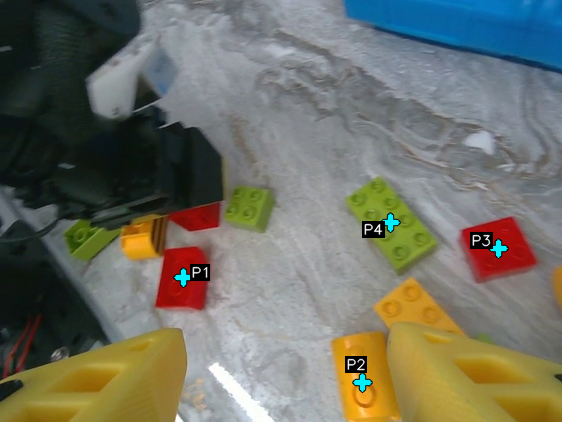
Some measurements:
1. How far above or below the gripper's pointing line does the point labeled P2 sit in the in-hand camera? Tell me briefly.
Should be 95 mm down.
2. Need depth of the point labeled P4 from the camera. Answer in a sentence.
Its depth is about 232 mm.
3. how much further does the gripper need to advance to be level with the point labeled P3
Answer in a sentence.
That'd be 105 mm.
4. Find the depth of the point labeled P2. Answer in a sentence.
The point labeled P2 sits about 189 mm away.
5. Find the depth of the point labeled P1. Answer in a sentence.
I'd say 269 mm.
